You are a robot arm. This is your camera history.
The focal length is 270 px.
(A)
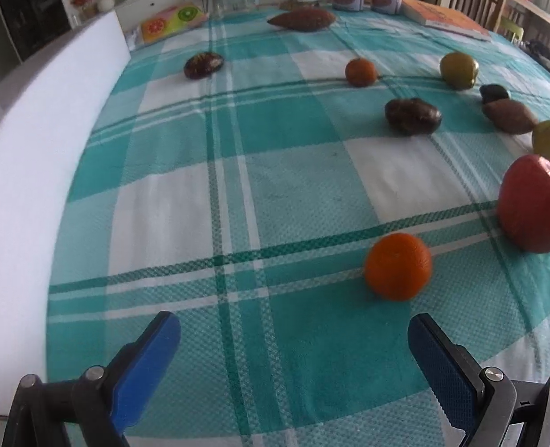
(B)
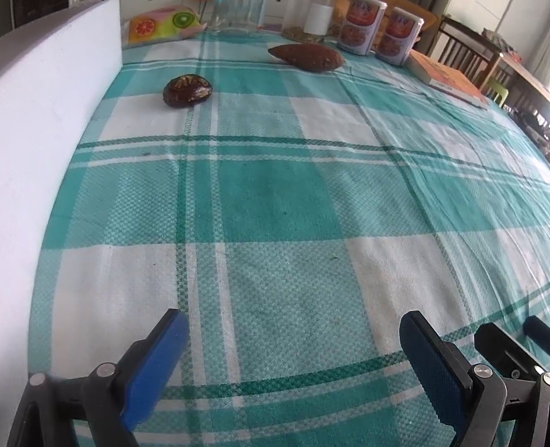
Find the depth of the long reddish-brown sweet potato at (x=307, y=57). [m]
From the viewpoint of this photo, the long reddish-brown sweet potato at (x=307, y=57) is 0.31 m away.
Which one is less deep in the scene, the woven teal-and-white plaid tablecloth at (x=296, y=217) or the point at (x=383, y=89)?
Comparing the woven teal-and-white plaid tablecloth at (x=296, y=217) with the point at (x=383, y=89), the nearer to the camera is the woven teal-and-white plaid tablecloth at (x=296, y=217).
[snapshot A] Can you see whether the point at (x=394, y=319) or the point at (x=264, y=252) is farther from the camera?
Seen from the camera, of the point at (x=394, y=319) and the point at (x=264, y=252) the further one is the point at (x=264, y=252).
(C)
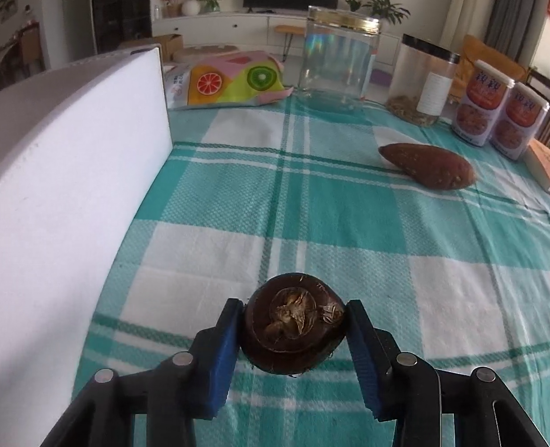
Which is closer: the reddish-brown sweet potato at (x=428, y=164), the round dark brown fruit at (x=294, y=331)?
Between the reddish-brown sweet potato at (x=428, y=164) and the round dark brown fruit at (x=294, y=331), the lens is nearest to the round dark brown fruit.
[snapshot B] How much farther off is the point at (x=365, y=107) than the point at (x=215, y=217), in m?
The range offset of the point at (x=365, y=107) beyond the point at (x=215, y=217) is 0.13 m.
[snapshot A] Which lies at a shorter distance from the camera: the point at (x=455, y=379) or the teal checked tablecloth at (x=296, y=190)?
Looking at the point at (x=455, y=379) and the teal checked tablecloth at (x=296, y=190), what sits nearer the lens is the point at (x=455, y=379).
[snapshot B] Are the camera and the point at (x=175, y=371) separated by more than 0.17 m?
no
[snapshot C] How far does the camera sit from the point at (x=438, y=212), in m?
The point at (x=438, y=212) has a depth from the camera of 0.21 m.
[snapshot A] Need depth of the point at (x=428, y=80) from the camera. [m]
The distance between the camera and the point at (x=428, y=80) comes out to 0.25 m.
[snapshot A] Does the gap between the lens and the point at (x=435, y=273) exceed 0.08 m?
yes
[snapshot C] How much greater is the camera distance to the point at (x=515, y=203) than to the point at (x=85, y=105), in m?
The distance from the camera to the point at (x=515, y=203) exceeds that to the point at (x=85, y=105) by 0.12 m.
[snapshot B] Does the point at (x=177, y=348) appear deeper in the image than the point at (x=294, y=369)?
no
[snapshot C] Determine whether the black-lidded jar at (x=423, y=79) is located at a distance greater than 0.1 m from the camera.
yes
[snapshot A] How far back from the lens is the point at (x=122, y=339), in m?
The distance between the lens and the point at (x=122, y=339) is 0.13 m.
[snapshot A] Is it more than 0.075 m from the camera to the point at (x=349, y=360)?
yes
